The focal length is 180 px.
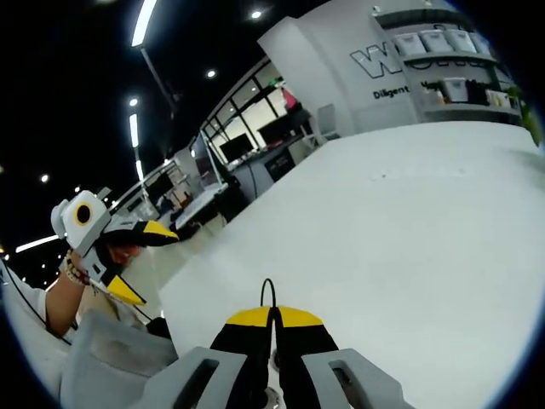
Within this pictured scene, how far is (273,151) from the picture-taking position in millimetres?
2161

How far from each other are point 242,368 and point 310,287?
0.724ft

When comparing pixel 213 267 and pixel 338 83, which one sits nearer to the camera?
pixel 213 267

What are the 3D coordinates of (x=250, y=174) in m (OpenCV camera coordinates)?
(-0.290, -0.516, 2.124)

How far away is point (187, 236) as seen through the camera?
3491 millimetres

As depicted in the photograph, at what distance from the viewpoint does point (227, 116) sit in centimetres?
396.3

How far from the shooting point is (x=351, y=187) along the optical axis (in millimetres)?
434

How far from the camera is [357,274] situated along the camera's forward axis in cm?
22.3

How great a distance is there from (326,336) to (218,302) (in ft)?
0.993

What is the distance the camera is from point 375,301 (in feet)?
0.576

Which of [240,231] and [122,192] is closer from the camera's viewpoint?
[240,231]

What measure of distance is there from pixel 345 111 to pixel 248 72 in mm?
2382

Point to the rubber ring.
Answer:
[265, 293]

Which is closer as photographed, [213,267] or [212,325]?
[212,325]

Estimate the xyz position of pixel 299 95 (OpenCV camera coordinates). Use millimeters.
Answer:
(328, -1634, 1999)

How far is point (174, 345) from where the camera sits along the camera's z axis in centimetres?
24.5

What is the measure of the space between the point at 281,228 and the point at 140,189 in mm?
5778

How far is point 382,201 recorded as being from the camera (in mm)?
321
